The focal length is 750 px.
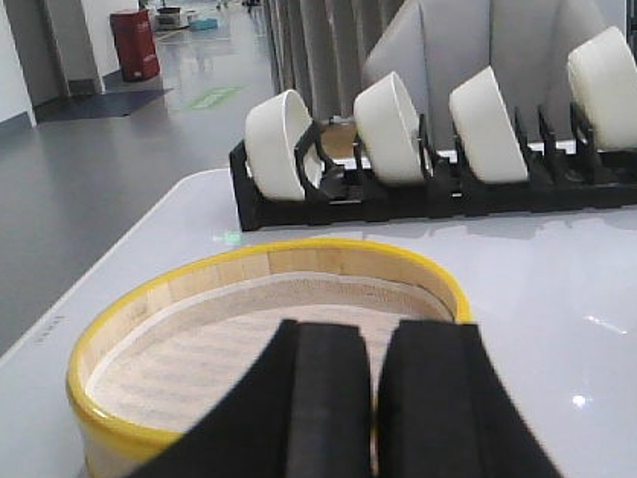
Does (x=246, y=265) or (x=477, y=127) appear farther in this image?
(x=477, y=127)

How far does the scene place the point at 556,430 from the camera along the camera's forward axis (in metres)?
0.403

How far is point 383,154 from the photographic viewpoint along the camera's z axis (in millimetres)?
702

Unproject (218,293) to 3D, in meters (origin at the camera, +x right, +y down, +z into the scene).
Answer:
(-0.068, 0.037, 0.524)

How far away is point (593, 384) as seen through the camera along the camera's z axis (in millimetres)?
435

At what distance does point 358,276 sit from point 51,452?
21.5cm

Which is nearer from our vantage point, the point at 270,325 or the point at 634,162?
the point at 270,325

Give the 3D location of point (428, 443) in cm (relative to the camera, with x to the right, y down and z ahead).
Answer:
(1.3, 2.3, 8.5)

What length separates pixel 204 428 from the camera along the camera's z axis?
0.088 m

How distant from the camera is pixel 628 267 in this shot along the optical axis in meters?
0.565

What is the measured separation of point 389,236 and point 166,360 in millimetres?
269

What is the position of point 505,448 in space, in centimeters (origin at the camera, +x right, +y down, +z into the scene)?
(2.1, 2.4, 8.5)

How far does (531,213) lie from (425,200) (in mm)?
99

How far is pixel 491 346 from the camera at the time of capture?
0.491m

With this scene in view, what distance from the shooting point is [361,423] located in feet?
0.300

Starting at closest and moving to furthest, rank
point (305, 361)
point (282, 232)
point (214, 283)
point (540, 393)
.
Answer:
point (305, 361)
point (540, 393)
point (214, 283)
point (282, 232)

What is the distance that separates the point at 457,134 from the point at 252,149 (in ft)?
0.643

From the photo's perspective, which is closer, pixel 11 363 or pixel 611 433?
pixel 611 433

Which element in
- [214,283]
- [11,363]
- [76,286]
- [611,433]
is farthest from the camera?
[76,286]

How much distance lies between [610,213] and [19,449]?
0.503 m

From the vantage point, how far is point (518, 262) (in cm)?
59.7

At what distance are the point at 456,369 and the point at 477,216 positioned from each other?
611 mm

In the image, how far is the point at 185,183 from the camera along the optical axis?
920 millimetres
